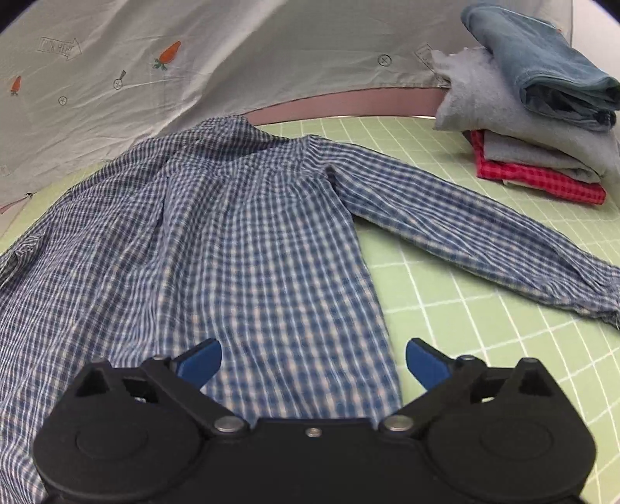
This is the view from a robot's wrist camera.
Of the spot at pixel (126, 94) and the spot at pixel (295, 249), the more remote from the camera is the spot at pixel (126, 94).
Seen from the camera, the spot at pixel (519, 132) lies at a depth of 10.8in.
As the crow flies, the spot at pixel (126, 184) to the spot at pixel (519, 132) is 22.1in.
Of the spot at pixel (501, 310) and the spot at pixel (126, 184), the one nearer the lens is the spot at pixel (501, 310).
The distance from the camera to the spot at pixel (198, 87) is 17.8in.
